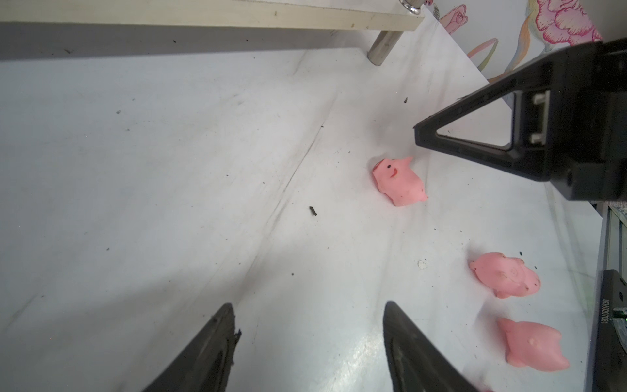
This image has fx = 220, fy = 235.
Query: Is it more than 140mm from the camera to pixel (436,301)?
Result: yes
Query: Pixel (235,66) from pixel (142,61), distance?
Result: about 69mm
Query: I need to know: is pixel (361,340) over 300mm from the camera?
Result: no
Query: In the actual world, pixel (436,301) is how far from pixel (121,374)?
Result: about 205mm
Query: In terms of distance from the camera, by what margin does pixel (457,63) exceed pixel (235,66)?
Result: about 227mm
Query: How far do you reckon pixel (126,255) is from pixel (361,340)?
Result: about 146mm
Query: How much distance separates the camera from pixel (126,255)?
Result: about 115mm
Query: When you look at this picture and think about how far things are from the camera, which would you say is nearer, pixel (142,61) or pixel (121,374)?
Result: pixel (121,374)
